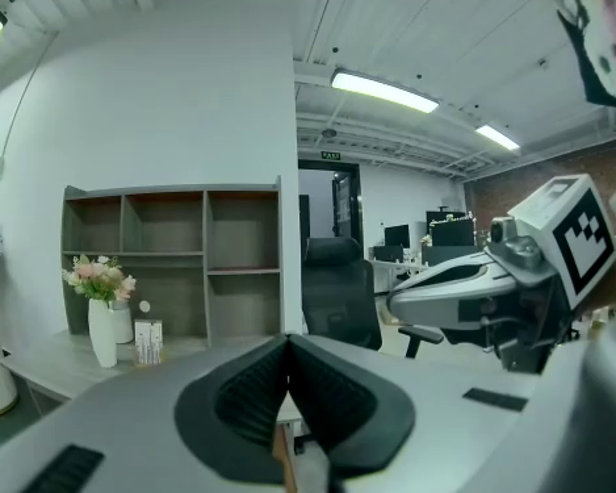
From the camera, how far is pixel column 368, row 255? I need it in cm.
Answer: That's 355.2 centimetres.
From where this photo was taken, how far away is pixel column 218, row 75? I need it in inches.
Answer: It's about 26.9 inches away.
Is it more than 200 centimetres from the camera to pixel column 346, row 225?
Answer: yes
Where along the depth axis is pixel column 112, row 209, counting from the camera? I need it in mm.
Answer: Around 565 millimetres.
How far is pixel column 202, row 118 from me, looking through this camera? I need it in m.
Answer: The depth is 0.674 metres.
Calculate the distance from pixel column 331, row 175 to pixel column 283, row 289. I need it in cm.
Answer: Approximately 345.0 centimetres.
